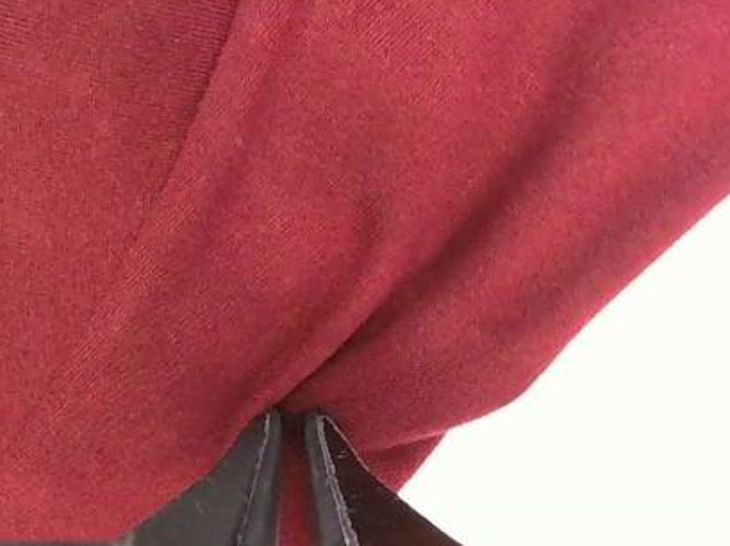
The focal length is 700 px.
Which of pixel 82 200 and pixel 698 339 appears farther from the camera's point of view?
pixel 698 339

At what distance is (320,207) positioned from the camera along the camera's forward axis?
13.0 cm

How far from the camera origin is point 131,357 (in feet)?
0.43

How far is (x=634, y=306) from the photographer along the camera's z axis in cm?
15.7

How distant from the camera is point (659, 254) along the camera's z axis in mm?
142

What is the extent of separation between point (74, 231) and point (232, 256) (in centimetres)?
3.0

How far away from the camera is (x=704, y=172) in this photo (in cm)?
13.6

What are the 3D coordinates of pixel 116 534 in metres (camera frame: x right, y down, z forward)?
(-0.055, 0.058, 0.147)

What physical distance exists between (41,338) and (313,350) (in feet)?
0.17

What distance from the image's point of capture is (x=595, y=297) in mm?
142

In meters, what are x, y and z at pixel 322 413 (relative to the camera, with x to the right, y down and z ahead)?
(-0.009, 0.029, 0.144)

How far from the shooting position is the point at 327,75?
0.406ft

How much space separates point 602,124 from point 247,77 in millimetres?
63

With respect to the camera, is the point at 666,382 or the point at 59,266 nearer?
the point at 59,266

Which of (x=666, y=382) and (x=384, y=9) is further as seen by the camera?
(x=666, y=382)

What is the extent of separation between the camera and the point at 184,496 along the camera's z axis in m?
0.09

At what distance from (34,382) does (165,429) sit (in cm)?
2.7

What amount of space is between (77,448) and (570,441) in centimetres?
11.1

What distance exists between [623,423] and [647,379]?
0.01 metres

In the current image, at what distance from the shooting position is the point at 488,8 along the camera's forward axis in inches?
4.93

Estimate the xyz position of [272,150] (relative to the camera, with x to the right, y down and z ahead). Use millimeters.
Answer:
(-17, -21, 126)
